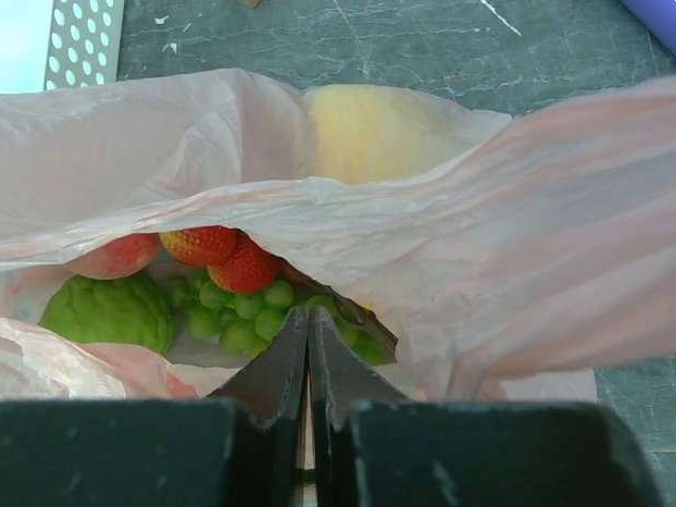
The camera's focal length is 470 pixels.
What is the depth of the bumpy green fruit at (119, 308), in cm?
24.7
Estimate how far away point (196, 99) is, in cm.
21.3
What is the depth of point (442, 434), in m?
0.03
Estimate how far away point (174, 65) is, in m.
0.34
